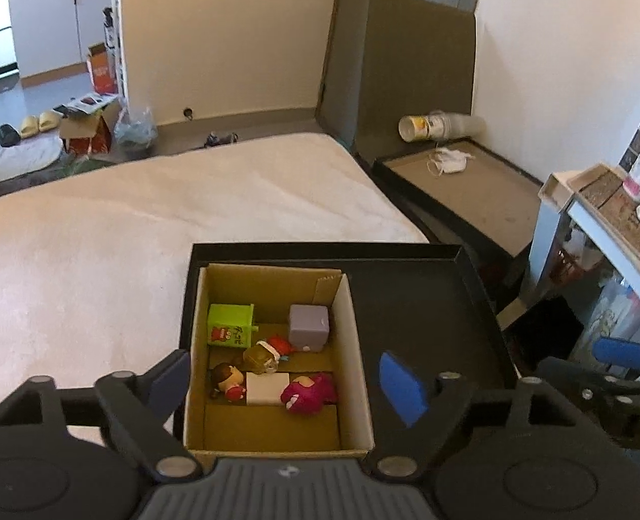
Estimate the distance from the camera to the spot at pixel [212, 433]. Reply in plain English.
338mm from the camera.
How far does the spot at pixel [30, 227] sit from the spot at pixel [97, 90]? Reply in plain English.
The distance is about 1653mm.
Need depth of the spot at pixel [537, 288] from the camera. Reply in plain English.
655mm, roughly.
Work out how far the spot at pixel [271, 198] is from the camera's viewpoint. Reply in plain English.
I'd estimate 621mm.
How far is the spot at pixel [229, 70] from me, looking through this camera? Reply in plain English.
It's 1455mm away.
